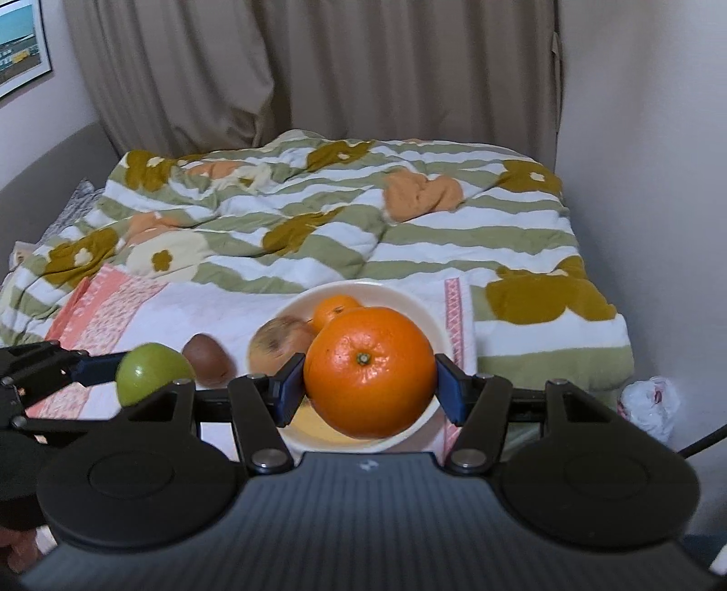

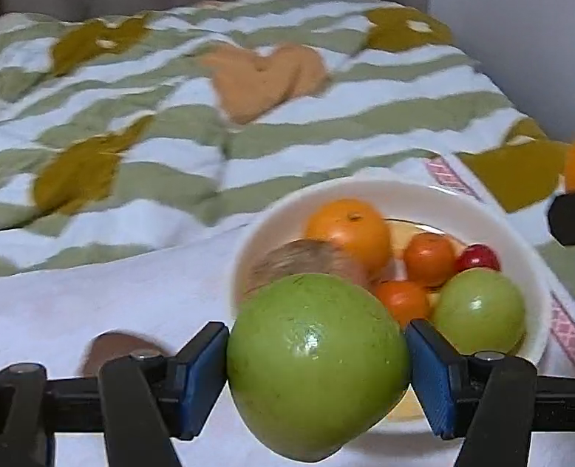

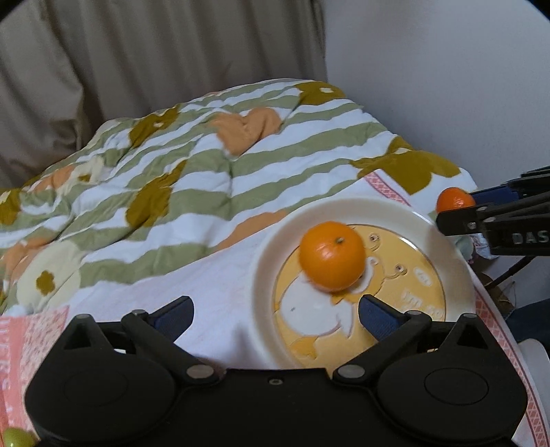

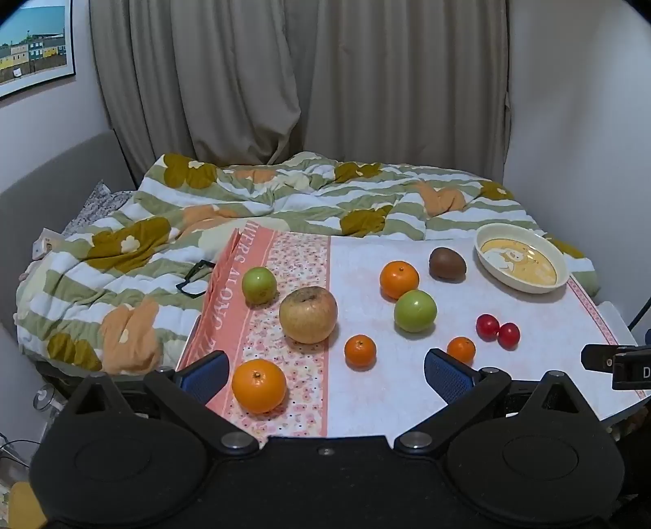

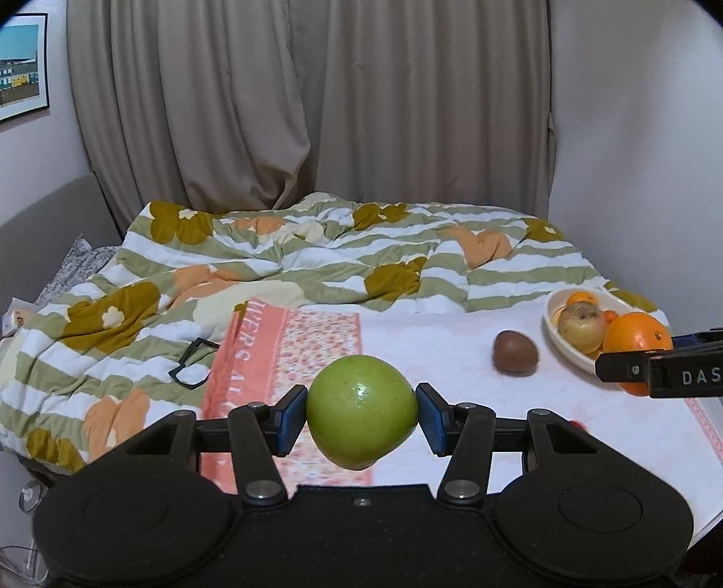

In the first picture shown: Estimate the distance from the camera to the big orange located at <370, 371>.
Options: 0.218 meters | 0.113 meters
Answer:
0.113 meters
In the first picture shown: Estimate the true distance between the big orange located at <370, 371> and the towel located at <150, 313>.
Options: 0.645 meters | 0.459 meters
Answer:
0.459 meters
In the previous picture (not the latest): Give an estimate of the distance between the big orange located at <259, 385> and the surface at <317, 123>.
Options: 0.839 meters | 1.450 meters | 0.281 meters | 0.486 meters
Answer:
1.450 meters
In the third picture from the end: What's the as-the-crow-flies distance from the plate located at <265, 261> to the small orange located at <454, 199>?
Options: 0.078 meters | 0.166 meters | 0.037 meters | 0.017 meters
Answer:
0.166 meters
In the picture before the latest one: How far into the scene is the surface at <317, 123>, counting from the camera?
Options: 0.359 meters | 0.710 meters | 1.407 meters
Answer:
1.407 meters
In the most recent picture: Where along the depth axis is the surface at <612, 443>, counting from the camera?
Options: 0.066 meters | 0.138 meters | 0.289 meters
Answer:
0.289 meters
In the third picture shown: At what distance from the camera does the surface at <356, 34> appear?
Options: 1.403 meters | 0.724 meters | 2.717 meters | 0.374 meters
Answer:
0.724 meters
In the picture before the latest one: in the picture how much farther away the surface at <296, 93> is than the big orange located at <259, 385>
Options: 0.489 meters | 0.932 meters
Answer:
0.932 meters
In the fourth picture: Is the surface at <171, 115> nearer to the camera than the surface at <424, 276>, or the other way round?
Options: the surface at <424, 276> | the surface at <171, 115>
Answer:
the surface at <424, 276>
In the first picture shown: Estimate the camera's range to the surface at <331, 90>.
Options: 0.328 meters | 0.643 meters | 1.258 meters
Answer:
1.258 meters
